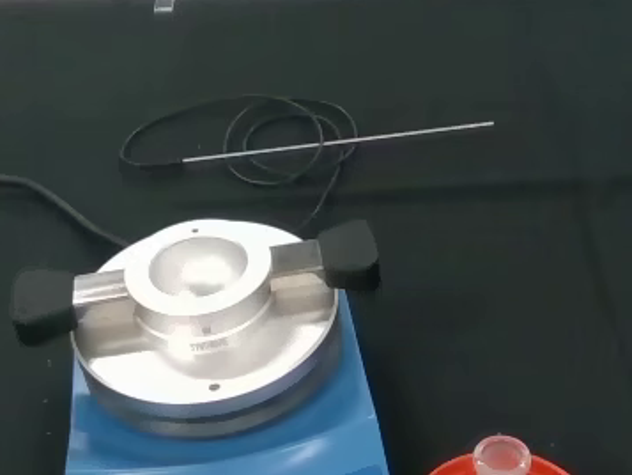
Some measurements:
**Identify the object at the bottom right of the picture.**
It is the clear, round rim of what looks like a glass vessel, with something red around it.

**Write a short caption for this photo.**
Lab hotplate with metal block and probe

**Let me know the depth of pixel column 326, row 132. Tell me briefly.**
86.3 centimeters or so.

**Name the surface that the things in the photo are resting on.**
A plain black surface

